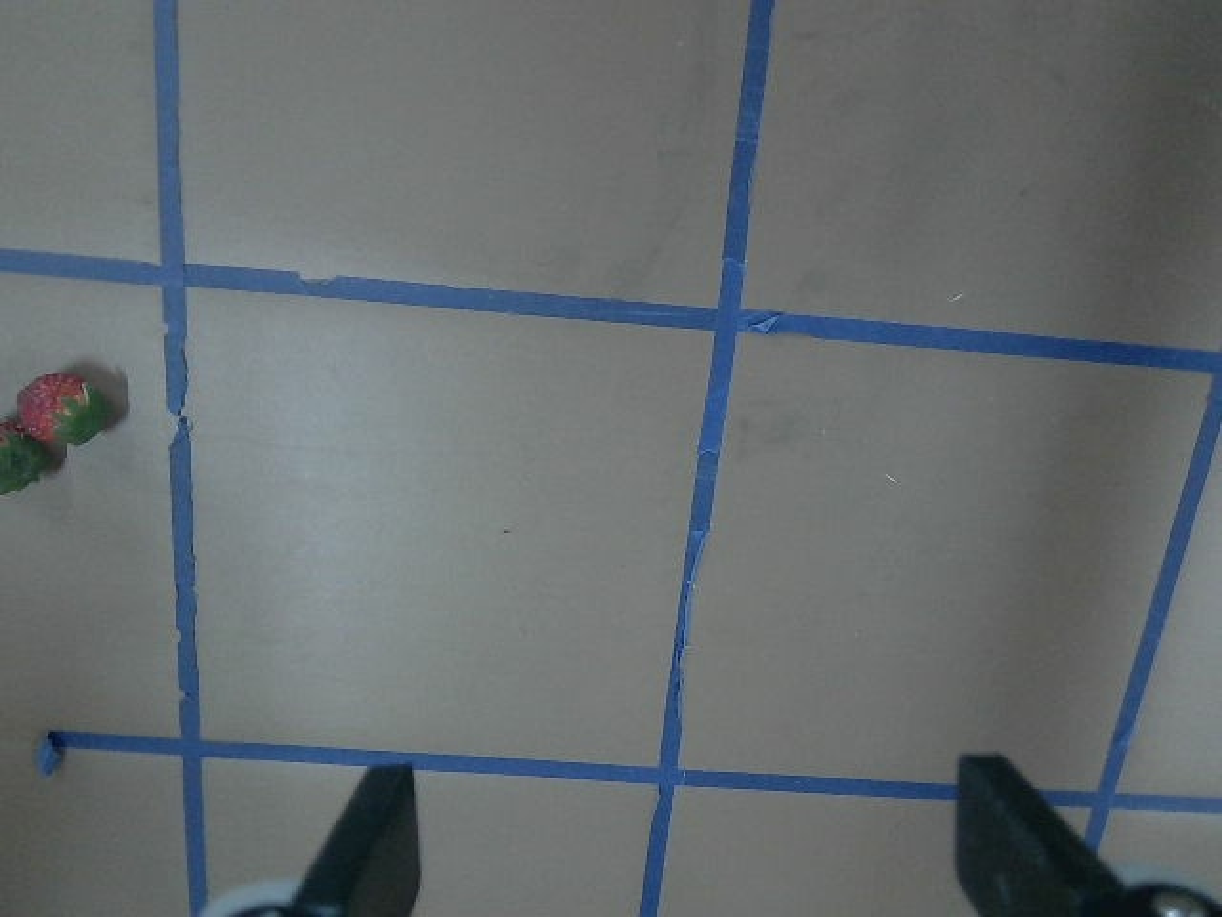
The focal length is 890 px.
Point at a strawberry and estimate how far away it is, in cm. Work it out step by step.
Location: (62, 405)
Edges: (63, 373), (63, 442)
Span in pixels = 442 - 373 = 69 px
Physical span ≈ 3.0 cm
Depth = focal length · physical span / span in pixels = 890 · 3.0 / 69 = 38.7 cm
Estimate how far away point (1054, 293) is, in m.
0.40
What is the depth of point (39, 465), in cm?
39.4
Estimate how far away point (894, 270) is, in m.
0.39
